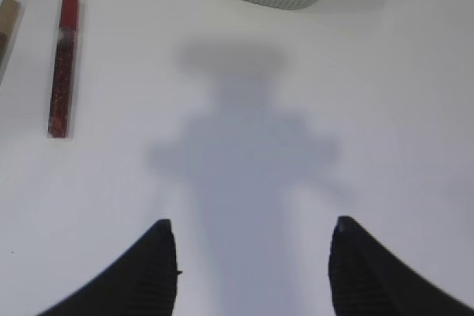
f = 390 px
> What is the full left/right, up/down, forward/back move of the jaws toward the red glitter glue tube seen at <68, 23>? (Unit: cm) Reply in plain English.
15.7 centimetres left, 2.7 centimetres up and 26.9 centimetres forward in the gripper frame.
